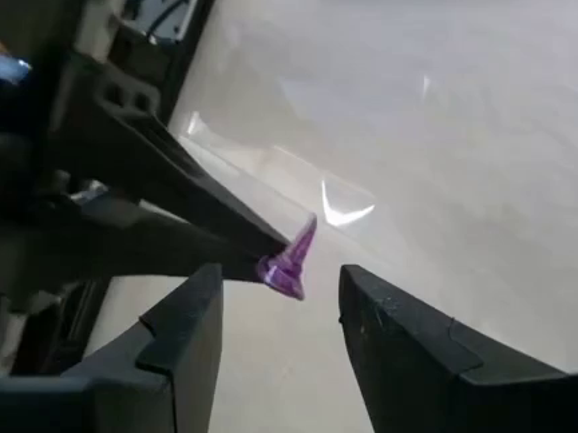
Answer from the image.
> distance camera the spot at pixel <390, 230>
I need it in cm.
Around 27.1 cm
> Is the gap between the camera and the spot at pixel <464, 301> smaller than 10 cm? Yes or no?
No
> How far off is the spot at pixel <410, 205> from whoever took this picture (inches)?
Around 10.4 in
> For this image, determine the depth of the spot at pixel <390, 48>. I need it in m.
Around 0.293 m
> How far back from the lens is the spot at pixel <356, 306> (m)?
Around 0.097 m
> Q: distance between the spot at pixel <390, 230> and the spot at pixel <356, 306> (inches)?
Around 7.1 in
